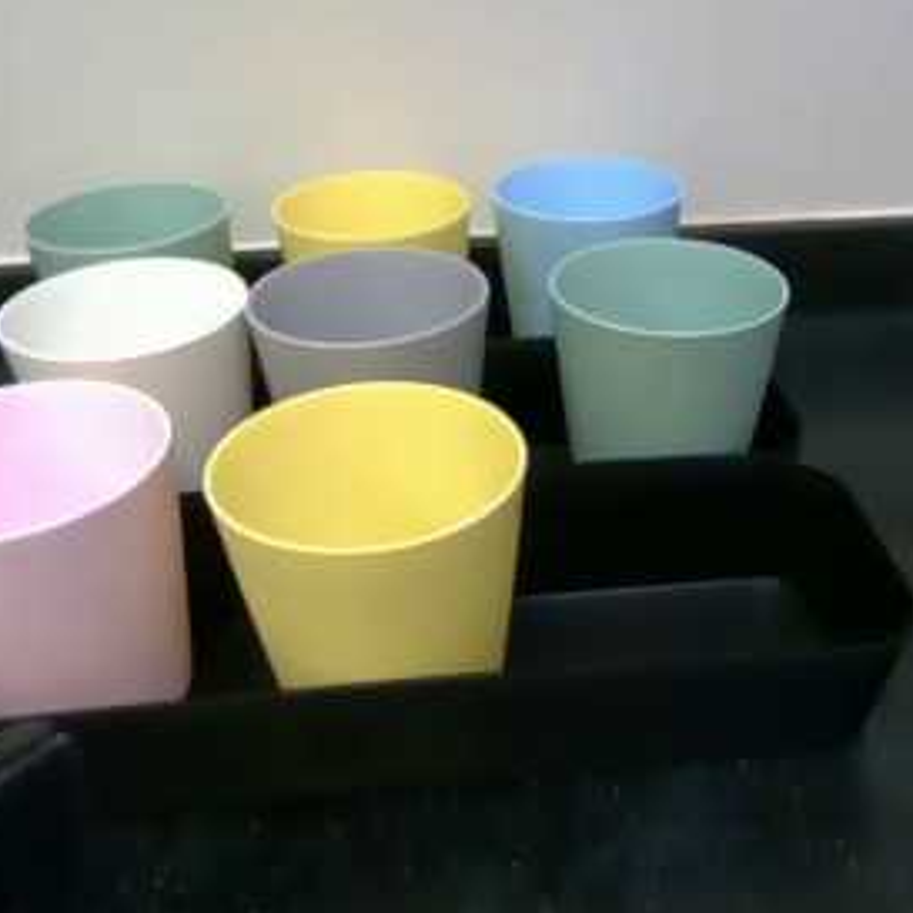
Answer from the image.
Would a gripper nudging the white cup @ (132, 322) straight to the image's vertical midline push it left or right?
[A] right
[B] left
[A]
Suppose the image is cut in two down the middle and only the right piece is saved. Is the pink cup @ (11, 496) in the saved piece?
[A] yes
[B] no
[B]
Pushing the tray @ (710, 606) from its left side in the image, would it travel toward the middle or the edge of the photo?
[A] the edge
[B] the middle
[A]
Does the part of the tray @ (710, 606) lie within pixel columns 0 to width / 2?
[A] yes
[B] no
[B]
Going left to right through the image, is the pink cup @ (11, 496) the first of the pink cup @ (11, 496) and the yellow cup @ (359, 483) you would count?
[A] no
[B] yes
[B]
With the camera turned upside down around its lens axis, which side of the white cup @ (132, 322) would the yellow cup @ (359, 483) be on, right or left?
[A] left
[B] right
[A]
